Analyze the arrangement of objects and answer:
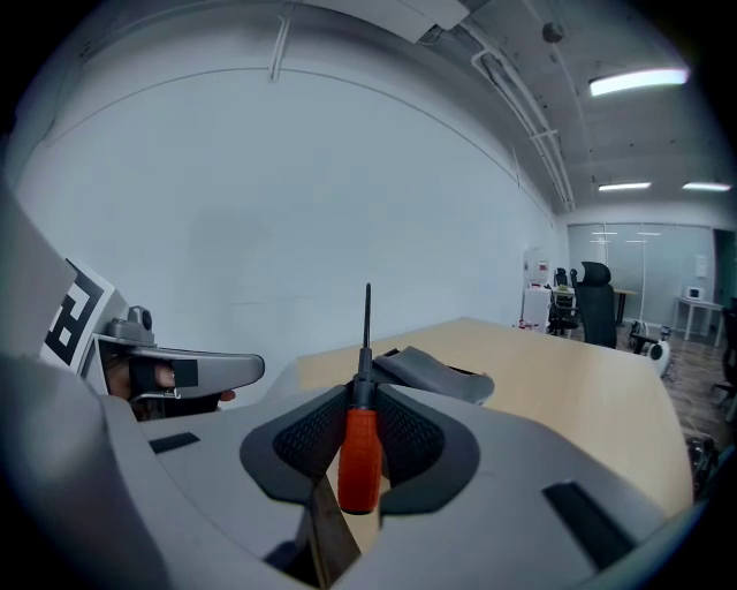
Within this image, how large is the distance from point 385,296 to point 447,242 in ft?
1.672

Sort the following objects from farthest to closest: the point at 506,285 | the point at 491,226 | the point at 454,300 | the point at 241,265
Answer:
1. the point at 506,285
2. the point at 491,226
3. the point at 454,300
4. the point at 241,265

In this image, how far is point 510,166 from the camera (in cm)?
137.8

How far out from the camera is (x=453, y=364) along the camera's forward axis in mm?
480

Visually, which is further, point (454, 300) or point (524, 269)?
point (524, 269)

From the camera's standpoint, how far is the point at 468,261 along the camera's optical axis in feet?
3.351

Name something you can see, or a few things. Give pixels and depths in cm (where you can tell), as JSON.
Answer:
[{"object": "box", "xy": [435, 370], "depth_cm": 34.2}, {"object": "red handle", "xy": [359, 453]}]

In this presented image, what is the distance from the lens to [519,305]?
61.37 inches

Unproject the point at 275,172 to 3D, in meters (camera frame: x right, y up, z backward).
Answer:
(-0.332, 0.440, -0.502)

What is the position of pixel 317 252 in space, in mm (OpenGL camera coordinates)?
(-185, 153, -603)

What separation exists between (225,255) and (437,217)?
973 mm

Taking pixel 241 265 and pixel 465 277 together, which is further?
pixel 465 277

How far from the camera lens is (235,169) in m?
0.437

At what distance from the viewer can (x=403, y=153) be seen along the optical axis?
0.737 meters

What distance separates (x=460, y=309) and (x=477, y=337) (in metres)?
0.369

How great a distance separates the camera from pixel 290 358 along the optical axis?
1.934ft

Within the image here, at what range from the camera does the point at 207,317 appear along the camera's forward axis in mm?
451

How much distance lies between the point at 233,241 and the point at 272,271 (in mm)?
167
